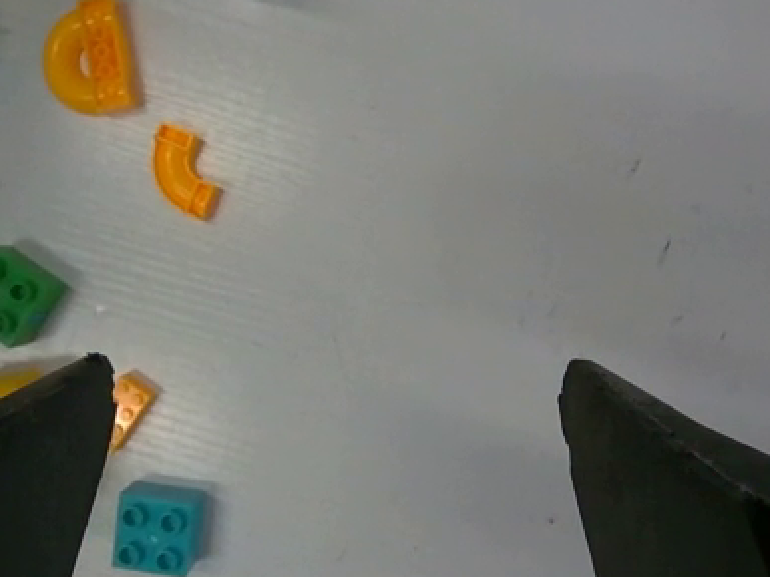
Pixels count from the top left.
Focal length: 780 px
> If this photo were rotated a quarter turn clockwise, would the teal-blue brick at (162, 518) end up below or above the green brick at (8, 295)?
Below
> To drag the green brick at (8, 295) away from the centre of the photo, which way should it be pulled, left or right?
Left
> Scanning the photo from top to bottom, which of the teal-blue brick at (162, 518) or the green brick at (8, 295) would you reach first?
The green brick
